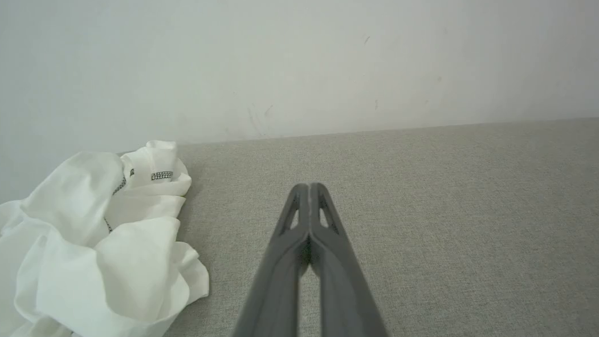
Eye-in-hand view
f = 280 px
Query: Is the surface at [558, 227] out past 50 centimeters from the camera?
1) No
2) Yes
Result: 1
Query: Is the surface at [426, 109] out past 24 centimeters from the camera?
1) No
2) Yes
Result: 2
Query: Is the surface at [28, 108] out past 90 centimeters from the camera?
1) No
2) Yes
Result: 1
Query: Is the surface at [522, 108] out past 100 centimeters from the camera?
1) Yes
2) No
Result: 2
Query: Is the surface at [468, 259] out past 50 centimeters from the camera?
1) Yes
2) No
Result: 2
